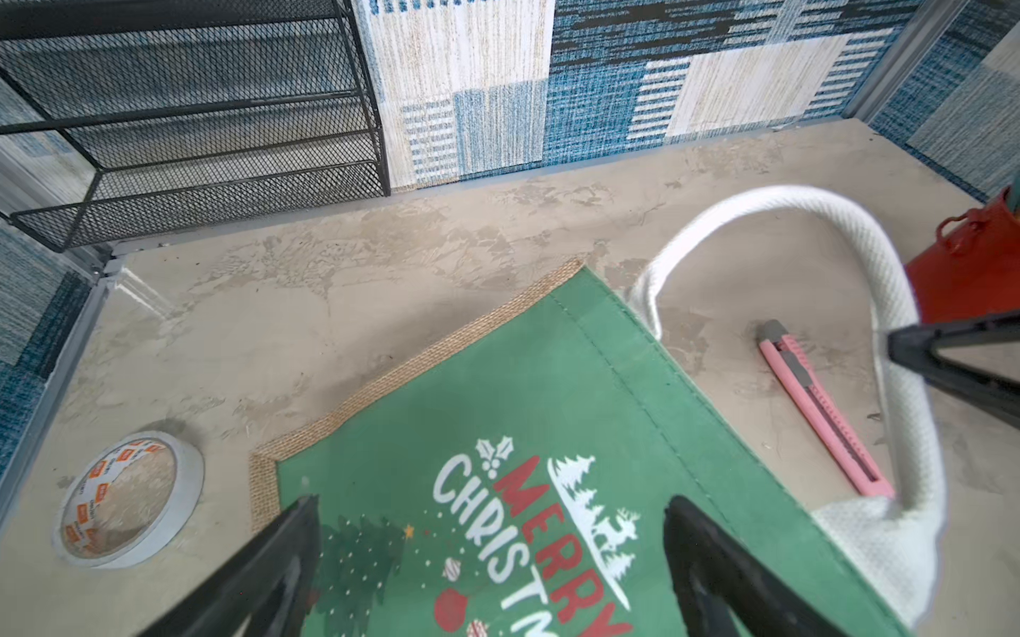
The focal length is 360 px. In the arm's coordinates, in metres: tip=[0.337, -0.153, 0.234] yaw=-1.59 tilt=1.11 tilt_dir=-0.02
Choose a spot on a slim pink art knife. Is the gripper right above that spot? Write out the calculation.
Slim pink art knife: pixel (823, 408)
Spot straight below the gripper: (494, 549)
Error right in the image ≈ 0.297 m
Error up in the image ≈ 0.106 m
Image right, in the arm's axes = (cos(yaw), sin(yaw)) = (cos(-1.59), sin(-1.59)) = (-0.019, -1.000)
Image up, in the arm's axes = (-sin(yaw), cos(yaw)) = (1.000, -0.019)
Move = error right × image right + error up × image up = 0.297 × (-0.019, -1.000) + 0.106 × (1.000, -0.019) = (0.100, -0.299) m
Target = tip + move = (0.337, -0.153) + (0.100, -0.299) = (0.437, -0.452) m
Length of the move = √(0.100² + (-0.299)²) = 0.315 m
Lined up (within 0.02 m)? 0.315 ≥ 0.02, so no
